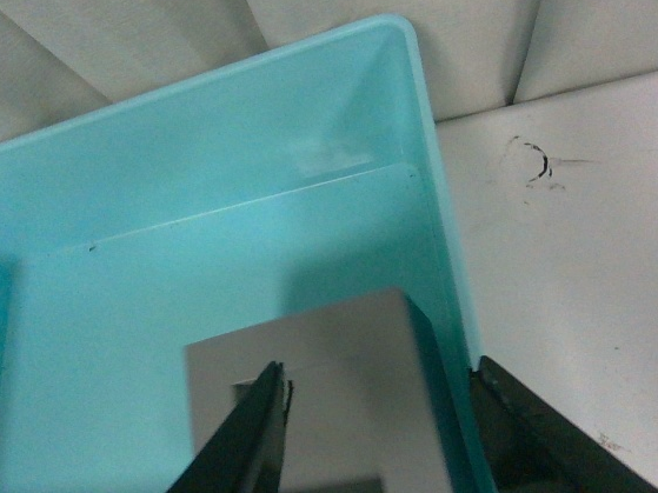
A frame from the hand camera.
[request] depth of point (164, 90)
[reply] Roughly 20.6 cm.
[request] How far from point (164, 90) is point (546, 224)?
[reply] Roughly 19.7 cm.
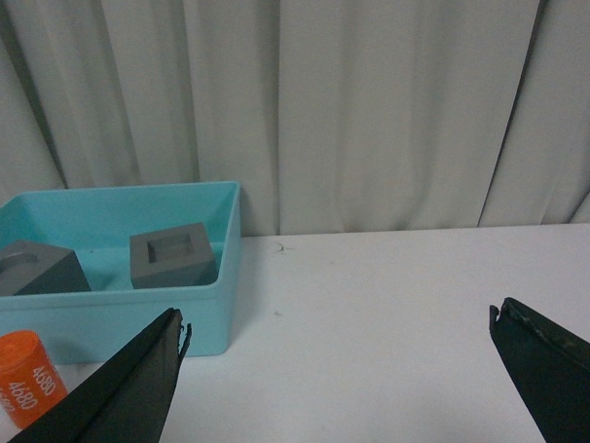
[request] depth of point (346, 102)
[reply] Roughly 50.5 cm.
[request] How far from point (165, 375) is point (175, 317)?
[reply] Roughly 1.4 cm.
